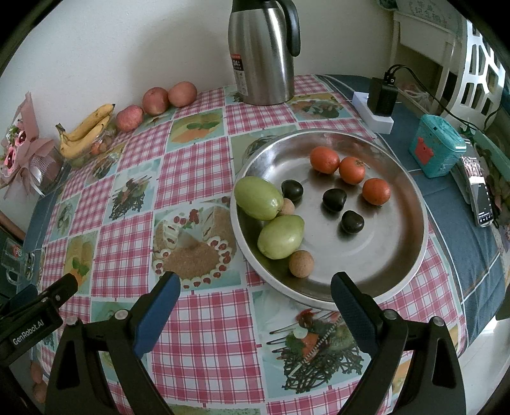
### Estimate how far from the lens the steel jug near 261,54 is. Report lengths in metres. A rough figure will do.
0.26 metres

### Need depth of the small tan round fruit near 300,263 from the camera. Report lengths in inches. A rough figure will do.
7 inches

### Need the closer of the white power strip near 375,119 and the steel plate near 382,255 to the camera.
the steel plate

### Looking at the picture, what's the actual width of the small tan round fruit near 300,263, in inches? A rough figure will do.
1 inch

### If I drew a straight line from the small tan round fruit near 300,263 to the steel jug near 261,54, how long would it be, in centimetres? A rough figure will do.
35 centimetres

